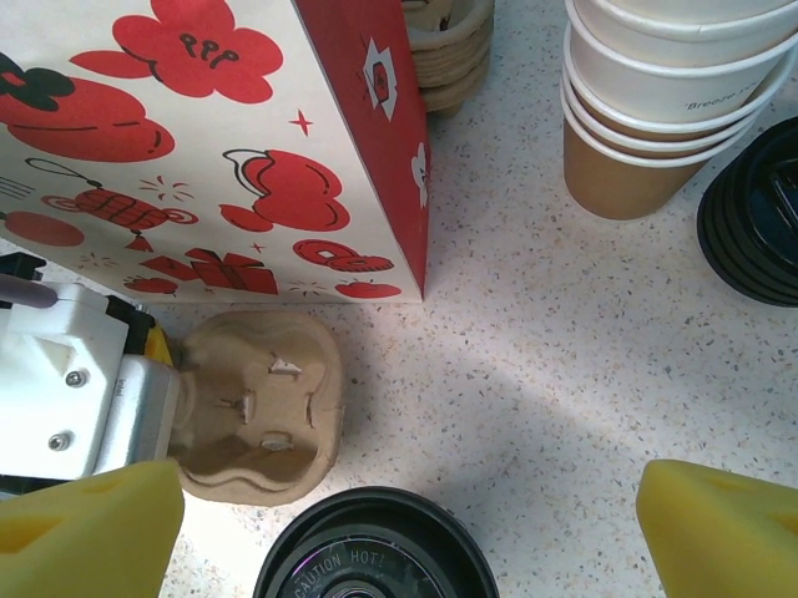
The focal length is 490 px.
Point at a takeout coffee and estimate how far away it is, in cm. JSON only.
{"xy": [375, 563], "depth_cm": 15.9}
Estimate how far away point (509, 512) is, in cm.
26.6
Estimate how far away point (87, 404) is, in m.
0.155
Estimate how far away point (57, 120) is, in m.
0.155
